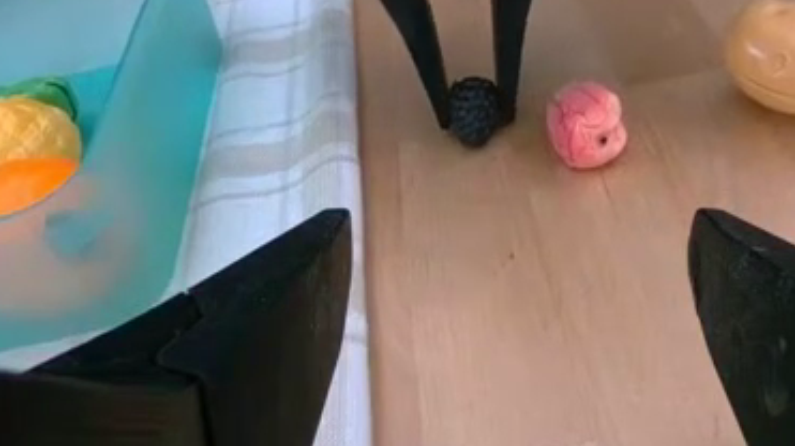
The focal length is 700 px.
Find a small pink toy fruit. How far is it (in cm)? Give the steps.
Location: (588, 129)
Endpoints: (577, 85), (594, 166)
Size in pixels = sqrt((594 - 577)^2 + (166 - 85)^2) = 83 px
True size ≈ 3.1 cm
Distance from the camera = focal length * true size / size in pixels = 700 * 3.1 / 83 = 26.1 cm
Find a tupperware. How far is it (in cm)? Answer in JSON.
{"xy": [82, 9], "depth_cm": 34.3}
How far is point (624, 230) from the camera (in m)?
0.232
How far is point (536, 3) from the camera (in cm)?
33.9
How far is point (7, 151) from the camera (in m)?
0.257
